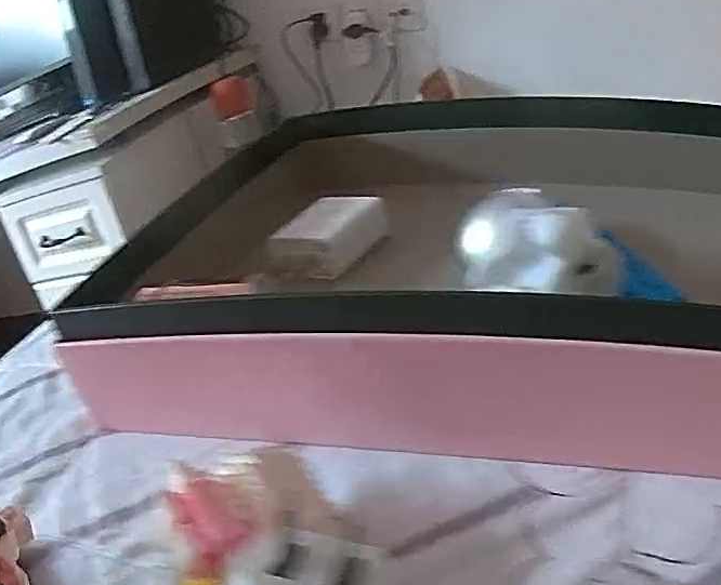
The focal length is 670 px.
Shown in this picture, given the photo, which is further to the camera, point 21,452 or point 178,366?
point 21,452

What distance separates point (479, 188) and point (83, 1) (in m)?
1.029

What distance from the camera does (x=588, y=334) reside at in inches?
6.67

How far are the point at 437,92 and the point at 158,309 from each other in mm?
1116

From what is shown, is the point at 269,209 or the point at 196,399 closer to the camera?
the point at 196,399

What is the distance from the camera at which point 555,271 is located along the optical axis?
0.221 m

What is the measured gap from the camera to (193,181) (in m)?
1.222

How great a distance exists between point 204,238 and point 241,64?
1.143m

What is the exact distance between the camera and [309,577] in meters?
0.116

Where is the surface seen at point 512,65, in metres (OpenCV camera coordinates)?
(0.273, -0.460, 1.244)

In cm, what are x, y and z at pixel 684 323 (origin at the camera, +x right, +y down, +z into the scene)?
(8.2, 0.5, 15.8)

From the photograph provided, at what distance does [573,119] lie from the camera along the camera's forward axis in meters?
0.361

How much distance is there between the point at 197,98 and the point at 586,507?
3.972 ft

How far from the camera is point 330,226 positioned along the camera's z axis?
12.78 inches

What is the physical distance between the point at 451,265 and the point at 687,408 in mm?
160

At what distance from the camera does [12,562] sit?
6.21 inches

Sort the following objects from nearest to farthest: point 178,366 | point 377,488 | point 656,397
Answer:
point 656,397 → point 377,488 → point 178,366

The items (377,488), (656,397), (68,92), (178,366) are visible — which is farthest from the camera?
(68,92)

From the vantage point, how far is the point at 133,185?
107.9 centimetres

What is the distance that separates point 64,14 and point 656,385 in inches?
50.09

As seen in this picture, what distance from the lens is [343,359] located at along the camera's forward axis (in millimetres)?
203

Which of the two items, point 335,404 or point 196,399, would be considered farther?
point 196,399

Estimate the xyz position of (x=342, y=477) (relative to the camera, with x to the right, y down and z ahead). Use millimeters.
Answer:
(-6, 59, 210)
